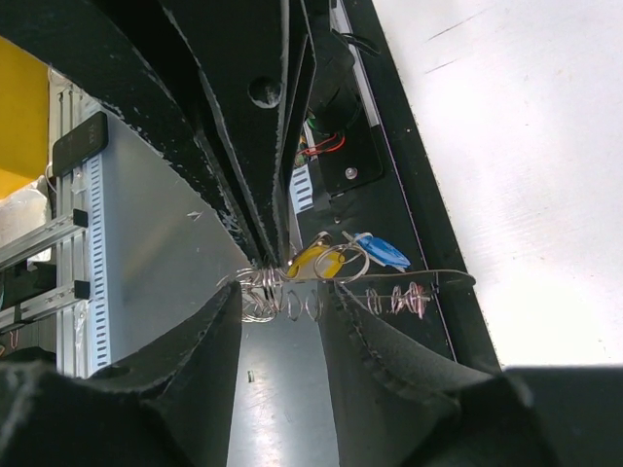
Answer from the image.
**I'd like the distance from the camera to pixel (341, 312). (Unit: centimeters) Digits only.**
11.1

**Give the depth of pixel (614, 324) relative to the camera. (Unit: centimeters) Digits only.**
35.7

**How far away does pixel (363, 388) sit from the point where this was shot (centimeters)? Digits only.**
7.1

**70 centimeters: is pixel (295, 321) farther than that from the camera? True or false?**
False.

